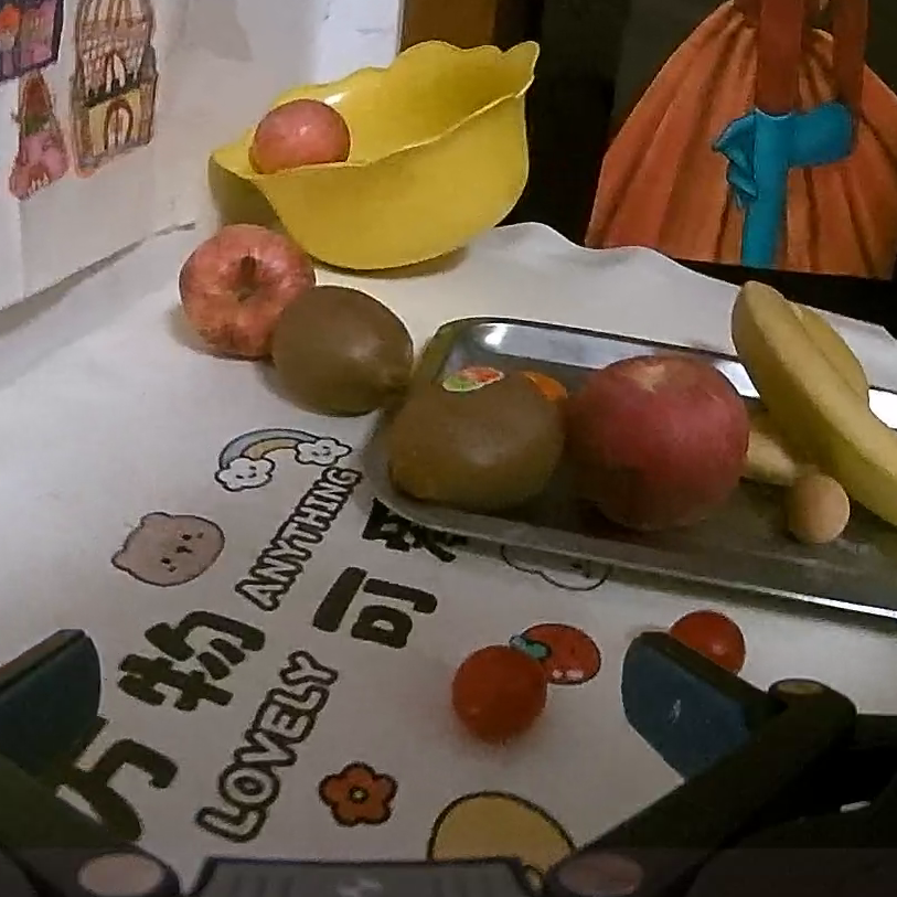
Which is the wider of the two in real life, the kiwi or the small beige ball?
The kiwi
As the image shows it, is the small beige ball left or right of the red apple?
Right
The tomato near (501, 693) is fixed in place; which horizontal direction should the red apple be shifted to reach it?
Left
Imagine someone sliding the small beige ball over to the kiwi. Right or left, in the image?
Left
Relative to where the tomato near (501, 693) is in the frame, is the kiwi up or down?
Up
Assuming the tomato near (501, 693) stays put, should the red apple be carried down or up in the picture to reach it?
Down
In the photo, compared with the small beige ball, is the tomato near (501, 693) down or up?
Down
